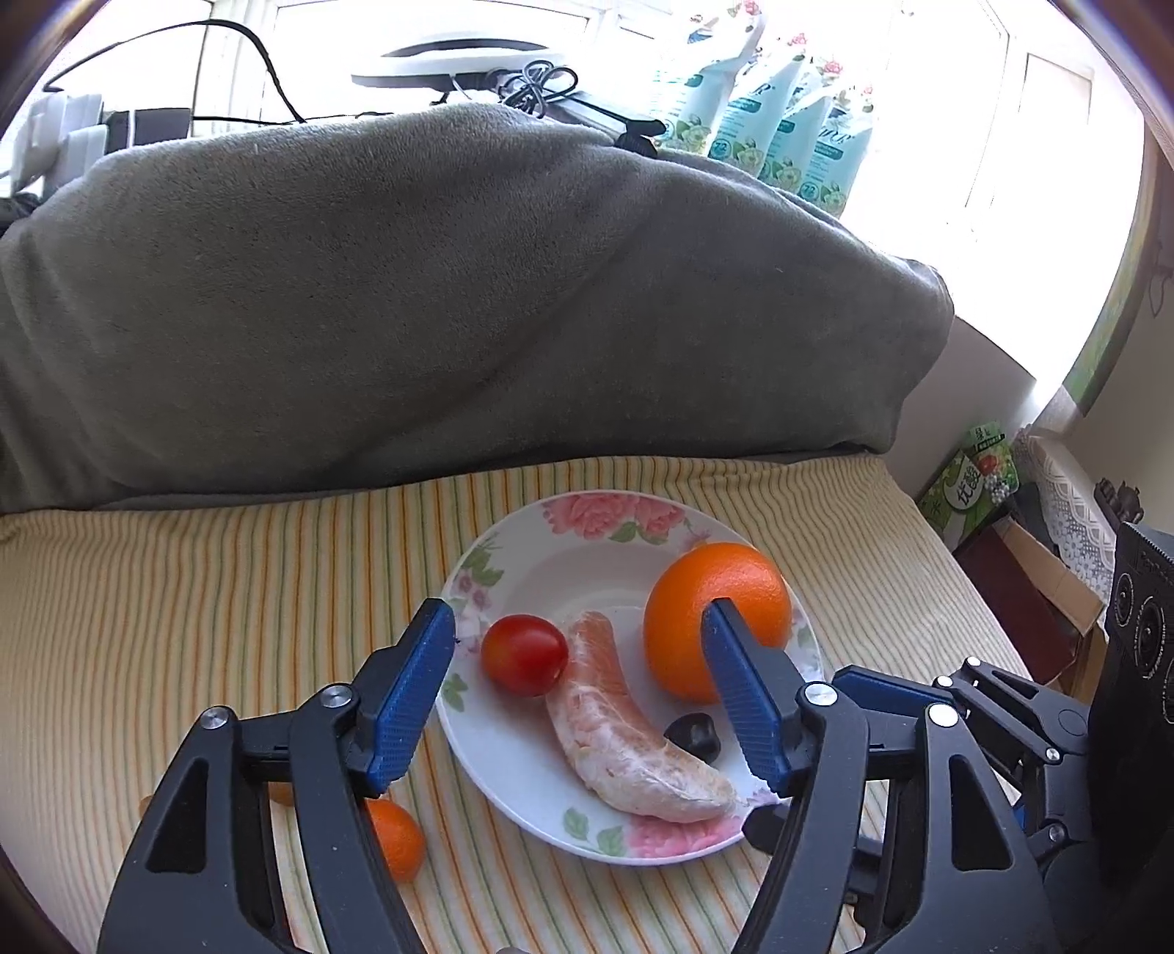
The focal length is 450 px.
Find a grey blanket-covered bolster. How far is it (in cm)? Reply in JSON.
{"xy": [446, 289], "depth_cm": 16.7}
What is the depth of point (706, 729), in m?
0.162
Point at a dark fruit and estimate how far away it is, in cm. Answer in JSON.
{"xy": [695, 733], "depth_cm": 16.2}
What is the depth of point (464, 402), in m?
0.222
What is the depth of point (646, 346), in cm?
23.6
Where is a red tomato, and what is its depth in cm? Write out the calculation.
Location: (523, 650)
Edge pixels: (485, 634), (562, 673)
Size in pixels = √((562 - 485)² + (673 - 634)²) = 86 px
Physical size ≈ 3.2 cm
Depth = focal length × physical size / size in pixels = 450 × 3.2 / 86 = 16.7 cm
